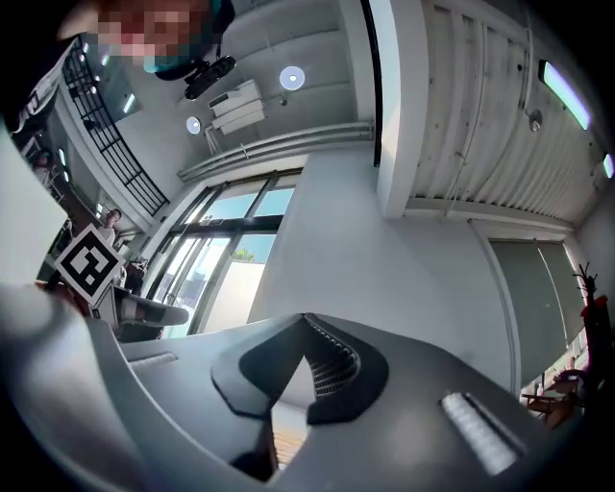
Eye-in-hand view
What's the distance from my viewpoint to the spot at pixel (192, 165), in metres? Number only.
3.904
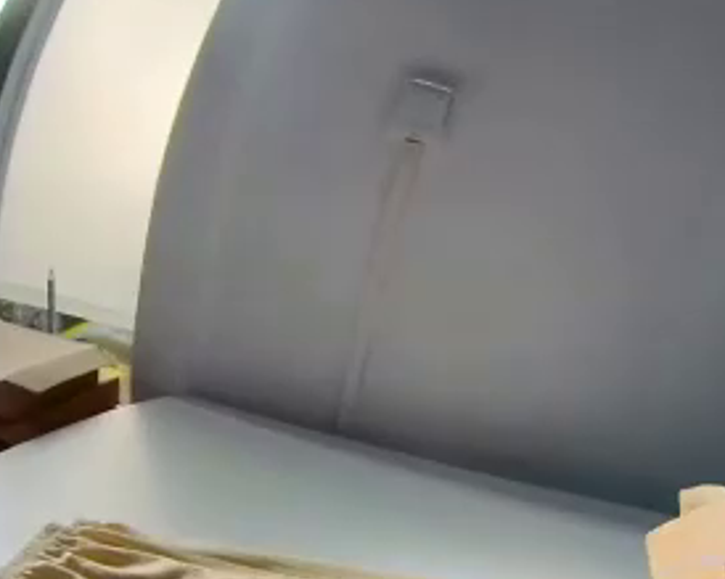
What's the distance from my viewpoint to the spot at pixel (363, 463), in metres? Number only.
0.503
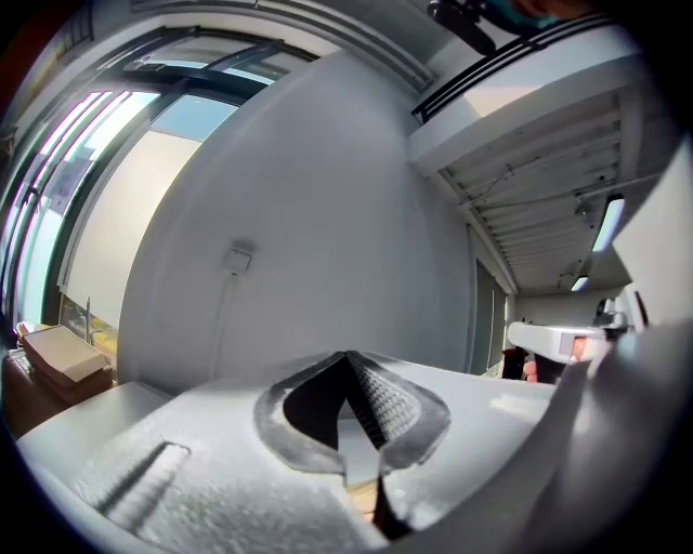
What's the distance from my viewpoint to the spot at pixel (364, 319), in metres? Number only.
0.727
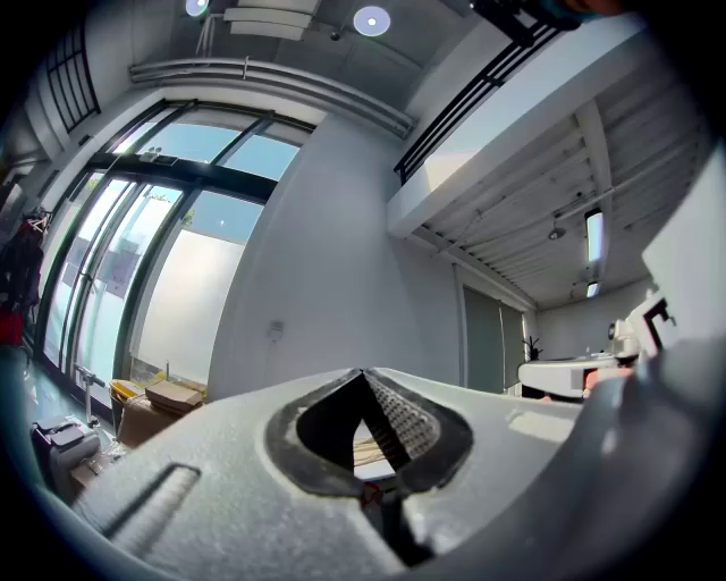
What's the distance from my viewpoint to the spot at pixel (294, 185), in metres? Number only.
1.385
